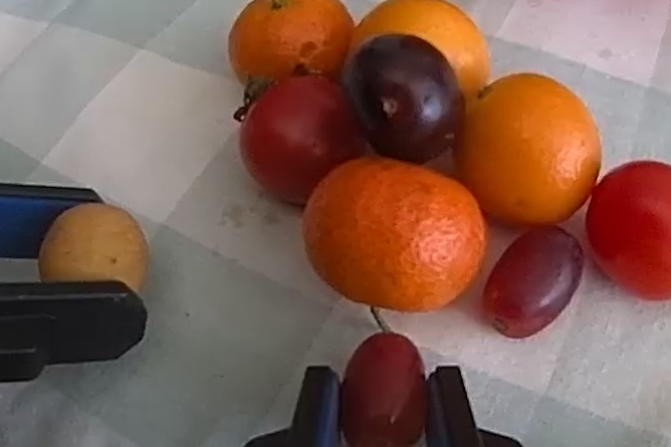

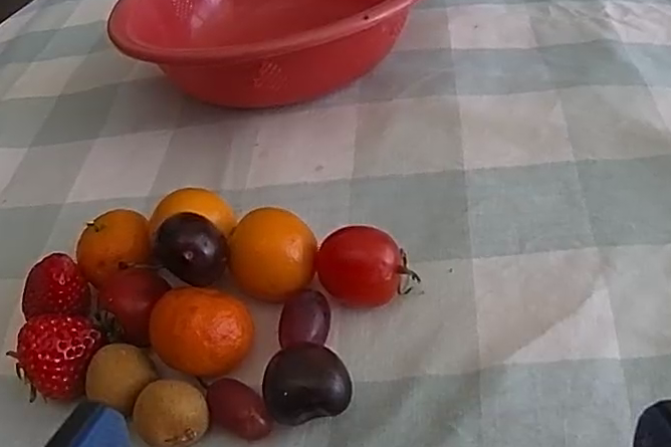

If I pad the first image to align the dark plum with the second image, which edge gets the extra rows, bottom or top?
Top
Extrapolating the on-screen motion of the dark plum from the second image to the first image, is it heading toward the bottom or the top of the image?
The top
